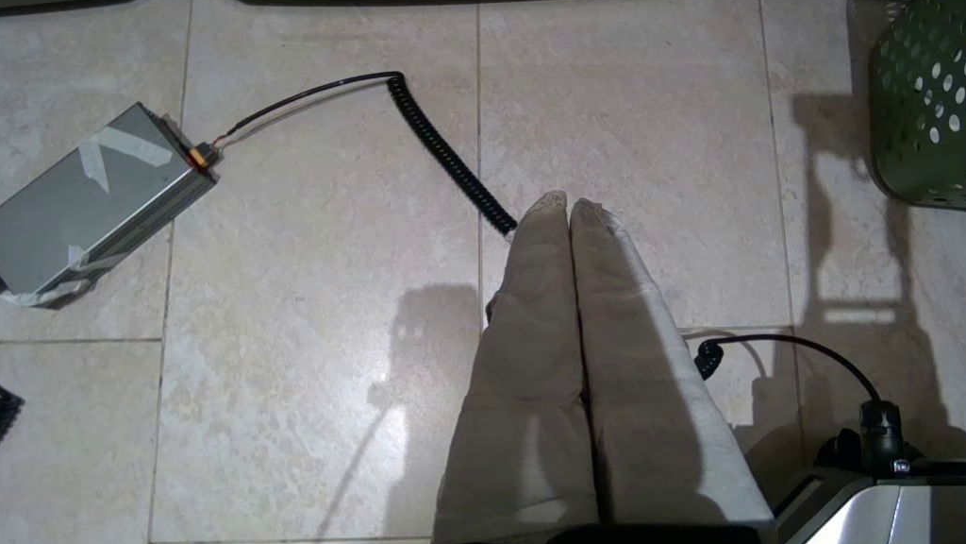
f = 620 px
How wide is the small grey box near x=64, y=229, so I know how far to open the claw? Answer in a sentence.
For the small grey box near x=64, y=229, the width is 0.111 m.
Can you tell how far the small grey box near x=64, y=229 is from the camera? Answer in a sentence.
The distance between the lens and the small grey box near x=64, y=229 is 0.613 m.
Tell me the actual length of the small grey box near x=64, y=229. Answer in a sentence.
End to end, the small grey box near x=64, y=229 spans about 0.217 m.
